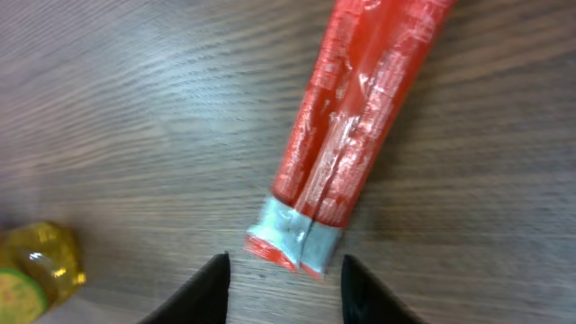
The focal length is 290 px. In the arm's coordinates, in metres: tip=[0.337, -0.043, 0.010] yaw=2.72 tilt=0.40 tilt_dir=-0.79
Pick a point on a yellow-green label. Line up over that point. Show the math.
Yellow-green label: at (22, 298)
Where the gripper would land: (295, 250)
Offset right in the image ~ -0.160 m
Offset up in the image ~ -0.062 m
Image right, in the arm's axes = (cos(yaw), sin(yaw)) = (cos(2.72), sin(2.72)) = (-0.912, 0.409)
Image up, in the arm's axes = (-sin(yaw), cos(yaw)) = (-0.409, -0.912)
Move = offset right * image right + offset up * image up = -0.160 * (-0.912, 0.409) + (-0.062) * (-0.409, -0.912) = (0.171, -0.009) m
Target = tip + move = (0.337, -0.043) + (0.171, -0.009) = (0.508, -0.052) m
Length of the move = sqrt(0.171**2 + (-0.009)**2) = 0.171 m
Lined up before moving (within 0.02 m)? 0.171 >= 0.02, so no
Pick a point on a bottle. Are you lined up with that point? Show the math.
Bottle: at (42, 277)
Where the gripper would land: (295, 250)
Offset right in the image ~ -0.158 m
Offset up in the image ~ -0.056 m
Image right, in the arm's axes = (cos(yaw), sin(yaw)) = (cos(2.72), sin(2.72)) = (-0.912, 0.409)
Image up, in the arm's axes = (-sin(yaw), cos(yaw)) = (-0.409, -0.912)
Move = offset right * image right + offset up * image up = -0.158 * (-0.912, 0.409) + (-0.056) * (-0.409, -0.912) = (0.167, -0.014) m
Target = tip + move = (0.337, -0.043) + (0.167, -0.014) = (0.504, -0.057) m
Length of the move = sqrt(0.167**2 + (-0.014)**2) = 0.168 m
Lined up (within 0.02 m)? 0.168 >= 0.02, so no
